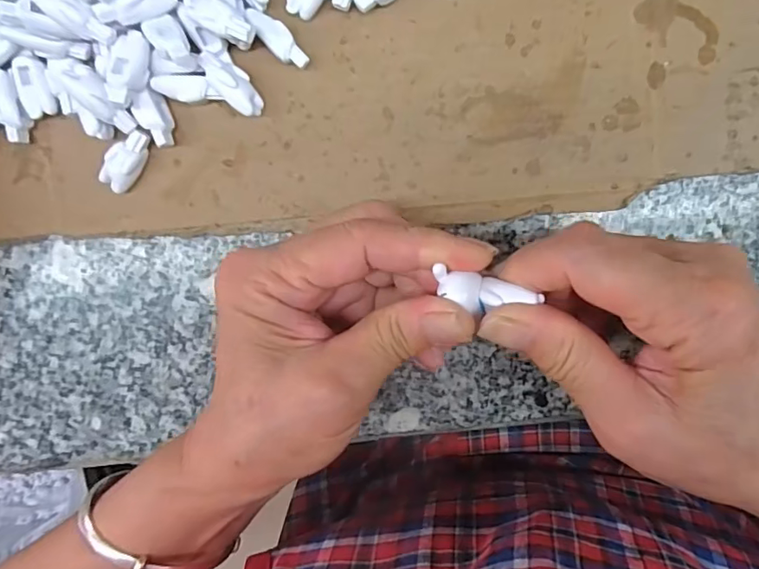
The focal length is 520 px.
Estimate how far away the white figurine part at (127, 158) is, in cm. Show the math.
Opposite edges: (147, 134), (106, 185)
Actual size ≈ 2.8 cm
Size in pixels = √((147 - 106)² + (185 - 134)²) = 65 px
Distance = focal length × actual size / size in pixels = 520 × 2.8 / 65 = 22.4 cm
